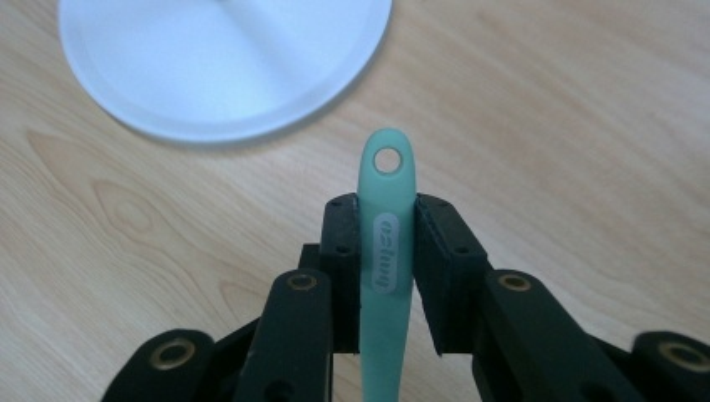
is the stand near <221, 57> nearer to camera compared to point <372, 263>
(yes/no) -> no
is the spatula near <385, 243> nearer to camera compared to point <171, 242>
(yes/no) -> yes
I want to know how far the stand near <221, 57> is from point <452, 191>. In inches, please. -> roughly 6.2 in
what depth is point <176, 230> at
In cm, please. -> roughly 20.2 cm
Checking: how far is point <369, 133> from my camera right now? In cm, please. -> roughly 21.1 cm
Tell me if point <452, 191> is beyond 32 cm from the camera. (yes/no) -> no
